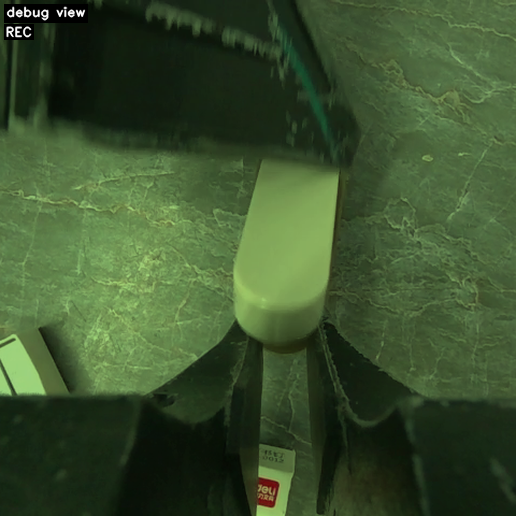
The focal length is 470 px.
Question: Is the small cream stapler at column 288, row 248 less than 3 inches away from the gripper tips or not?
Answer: yes

